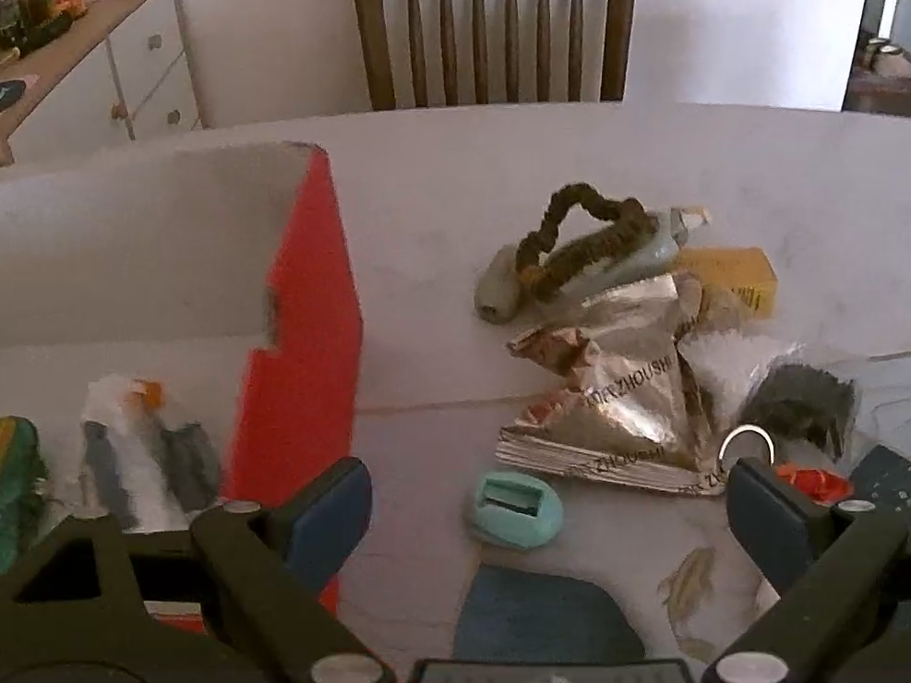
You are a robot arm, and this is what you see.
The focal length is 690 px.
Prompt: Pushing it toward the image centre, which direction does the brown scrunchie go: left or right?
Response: left

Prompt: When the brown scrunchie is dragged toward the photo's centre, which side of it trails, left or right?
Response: right

